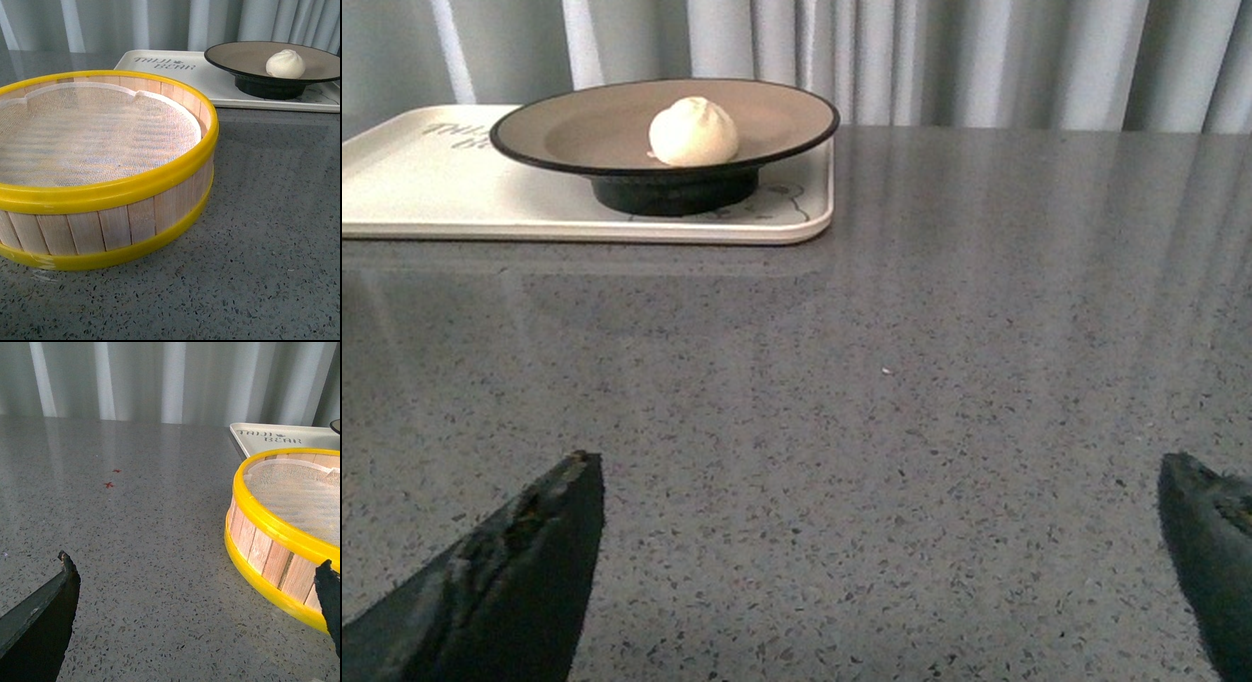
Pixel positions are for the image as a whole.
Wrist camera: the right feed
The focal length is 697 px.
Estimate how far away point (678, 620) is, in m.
0.20
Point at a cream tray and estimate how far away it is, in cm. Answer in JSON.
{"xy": [410, 187], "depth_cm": 50.0}
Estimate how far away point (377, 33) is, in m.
0.67
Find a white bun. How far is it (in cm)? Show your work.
Position in the image: (692, 132)
Opposite edges: (649, 130), (737, 130)
Apparent size = 737 - 649 = 88 px
Actual size: about 5.7 cm
Distance from the camera = focal length * actual size / apparent size = 697 * 5.7 / 88 = 45.1 cm
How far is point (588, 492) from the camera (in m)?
0.09
